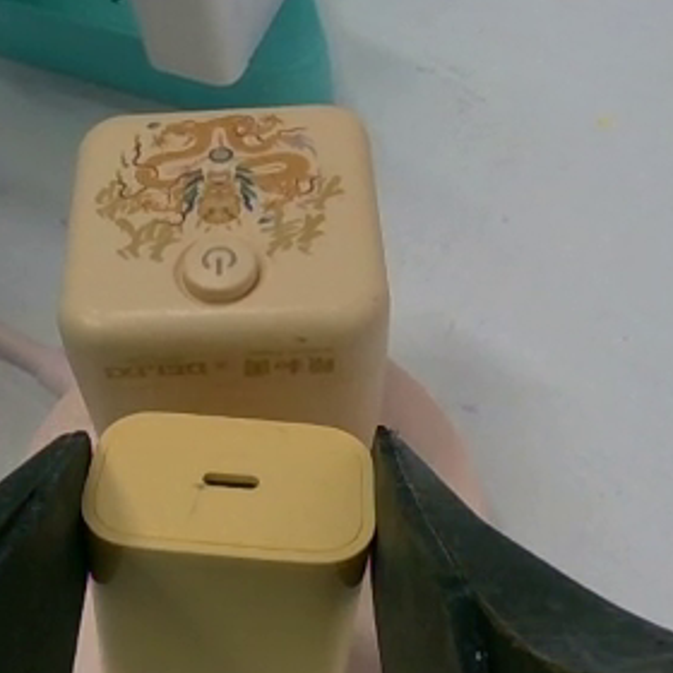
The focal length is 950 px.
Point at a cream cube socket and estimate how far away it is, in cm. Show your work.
Position in the image: (224, 294)
Opposite edges: (67, 262), (384, 276)
Size in the image = √((384 - 67)² + (276 - 262)²) = 317 px
Physical size ≈ 5.5 cm
Depth = focal length · physical size / size in the image = 950 · 5.5 / 317 = 16.5 cm
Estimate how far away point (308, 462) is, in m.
0.14
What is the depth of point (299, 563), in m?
0.13
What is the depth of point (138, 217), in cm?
16.8
